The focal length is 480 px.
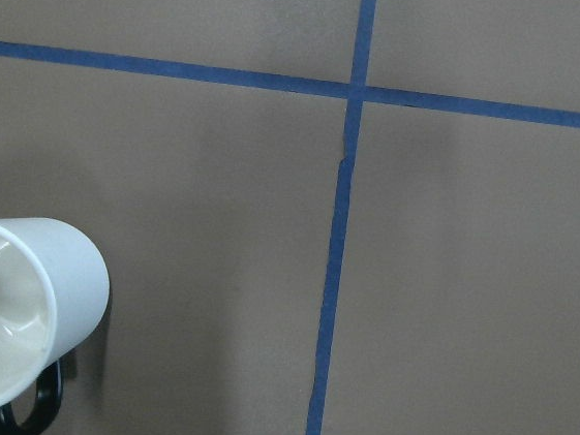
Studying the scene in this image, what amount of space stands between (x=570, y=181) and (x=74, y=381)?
0.36m

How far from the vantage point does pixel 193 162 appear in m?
0.31

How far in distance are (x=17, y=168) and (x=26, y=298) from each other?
0.09m

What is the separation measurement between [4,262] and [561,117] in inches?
14.92

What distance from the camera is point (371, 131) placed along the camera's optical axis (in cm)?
31.4

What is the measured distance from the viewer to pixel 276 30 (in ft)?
1.02

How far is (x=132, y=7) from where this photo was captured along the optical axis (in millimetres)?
309

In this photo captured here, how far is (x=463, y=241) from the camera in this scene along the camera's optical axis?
0.32 meters

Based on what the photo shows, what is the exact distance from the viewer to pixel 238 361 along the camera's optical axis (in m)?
0.32

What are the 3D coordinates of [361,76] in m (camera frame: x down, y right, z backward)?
(-0.092, 0.047, -0.313)

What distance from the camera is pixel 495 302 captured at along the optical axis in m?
0.32

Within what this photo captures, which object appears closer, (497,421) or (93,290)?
(93,290)

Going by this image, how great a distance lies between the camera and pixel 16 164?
31.3cm

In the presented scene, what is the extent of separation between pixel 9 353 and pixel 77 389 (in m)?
0.05

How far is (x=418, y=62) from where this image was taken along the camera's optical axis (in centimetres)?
31.3

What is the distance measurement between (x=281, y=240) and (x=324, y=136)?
0.242 ft

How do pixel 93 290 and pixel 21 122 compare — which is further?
pixel 21 122

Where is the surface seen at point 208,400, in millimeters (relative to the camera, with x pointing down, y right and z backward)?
(122, -55, -321)

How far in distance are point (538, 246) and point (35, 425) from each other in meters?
0.34

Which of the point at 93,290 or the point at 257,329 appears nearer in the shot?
the point at 93,290

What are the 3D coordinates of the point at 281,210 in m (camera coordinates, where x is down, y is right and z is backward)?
(-0.005, -0.005, -0.316)
